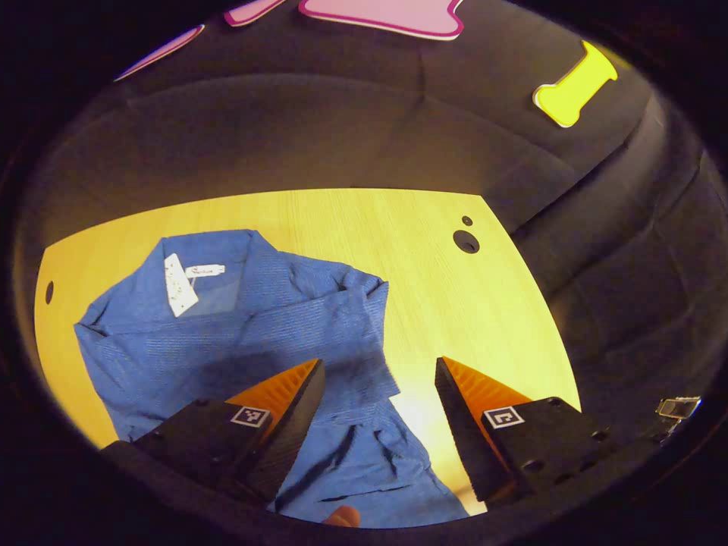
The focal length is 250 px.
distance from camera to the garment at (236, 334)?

The garment at (236, 334) sits about 22.3 centimeters away.

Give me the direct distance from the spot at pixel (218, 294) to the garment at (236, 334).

Around 6.0 centimeters, point to point.

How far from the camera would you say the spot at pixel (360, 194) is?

Its depth is about 38.1 centimeters.

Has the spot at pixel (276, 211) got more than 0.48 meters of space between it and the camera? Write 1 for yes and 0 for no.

0

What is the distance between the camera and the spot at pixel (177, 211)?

Around 26.0 centimeters.

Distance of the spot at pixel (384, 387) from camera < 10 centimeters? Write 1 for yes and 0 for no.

0

